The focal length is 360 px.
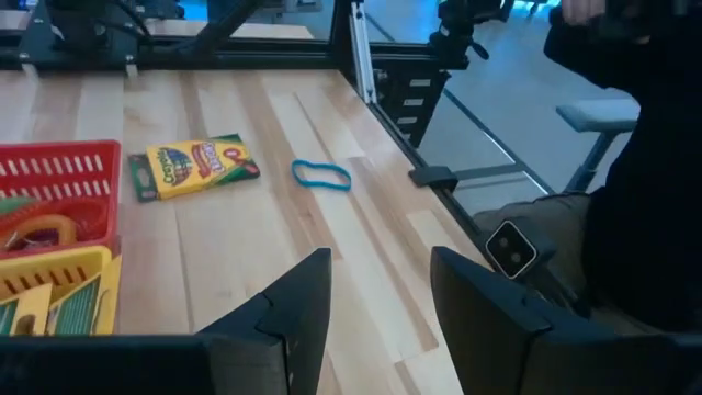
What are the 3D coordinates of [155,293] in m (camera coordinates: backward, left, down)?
(-0.269, 0.151, 0.071)

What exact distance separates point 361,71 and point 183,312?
1.390 ft

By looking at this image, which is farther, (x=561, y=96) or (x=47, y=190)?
(x=561, y=96)

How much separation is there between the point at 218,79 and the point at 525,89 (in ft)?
10.033

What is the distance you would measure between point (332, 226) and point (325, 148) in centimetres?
12.8

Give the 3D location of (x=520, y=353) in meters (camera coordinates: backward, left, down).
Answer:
(-0.061, -0.029, 0.027)

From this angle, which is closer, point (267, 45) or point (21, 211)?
point (21, 211)

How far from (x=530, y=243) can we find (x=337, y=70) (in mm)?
434

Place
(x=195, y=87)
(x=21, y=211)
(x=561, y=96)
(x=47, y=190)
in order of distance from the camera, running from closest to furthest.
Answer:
1. (x=21, y=211)
2. (x=47, y=190)
3. (x=195, y=87)
4. (x=561, y=96)

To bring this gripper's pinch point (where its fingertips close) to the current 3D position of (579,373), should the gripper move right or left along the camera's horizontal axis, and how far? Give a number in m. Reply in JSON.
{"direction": "right", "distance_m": 0.021}

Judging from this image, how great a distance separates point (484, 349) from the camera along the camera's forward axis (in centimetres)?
7.4

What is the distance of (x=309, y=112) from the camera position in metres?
0.496

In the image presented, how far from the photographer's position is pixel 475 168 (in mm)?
1993

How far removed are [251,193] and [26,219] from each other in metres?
0.173

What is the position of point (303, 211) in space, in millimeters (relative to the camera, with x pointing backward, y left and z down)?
(-359, 50, 10)

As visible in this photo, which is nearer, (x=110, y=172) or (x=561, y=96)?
(x=110, y=172)

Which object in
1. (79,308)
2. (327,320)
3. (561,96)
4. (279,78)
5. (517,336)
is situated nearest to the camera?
(517,336)

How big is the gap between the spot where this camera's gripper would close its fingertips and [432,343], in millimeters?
205

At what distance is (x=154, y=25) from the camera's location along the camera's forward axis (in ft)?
1.878

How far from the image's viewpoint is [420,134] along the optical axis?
782 mm

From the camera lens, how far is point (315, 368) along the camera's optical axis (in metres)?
0.082

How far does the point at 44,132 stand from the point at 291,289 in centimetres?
43.8

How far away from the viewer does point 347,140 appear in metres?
0.462

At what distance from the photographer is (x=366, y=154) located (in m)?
0.450

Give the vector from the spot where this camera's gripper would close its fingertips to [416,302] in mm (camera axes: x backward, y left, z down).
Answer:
(-199, -45, 69)

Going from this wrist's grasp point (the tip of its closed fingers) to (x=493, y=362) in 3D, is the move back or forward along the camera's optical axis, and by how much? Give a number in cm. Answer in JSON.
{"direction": "back", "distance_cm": 3.9}

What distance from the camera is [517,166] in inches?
82.36
